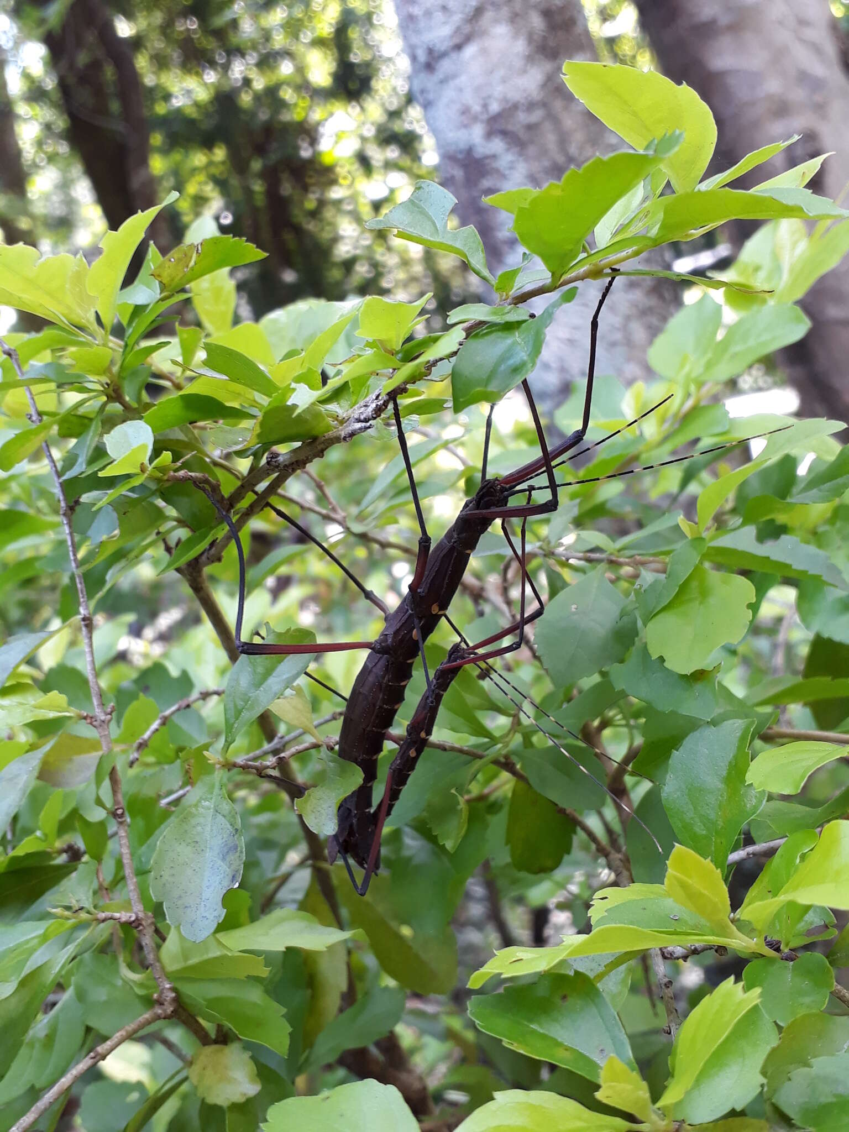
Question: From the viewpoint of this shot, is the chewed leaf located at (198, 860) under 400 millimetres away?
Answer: yes

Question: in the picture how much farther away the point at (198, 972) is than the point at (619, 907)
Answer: 26 millimetres

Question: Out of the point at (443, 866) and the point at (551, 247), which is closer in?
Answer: the point at (551, 247)

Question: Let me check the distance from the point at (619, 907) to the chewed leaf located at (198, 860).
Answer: 79 millimetres

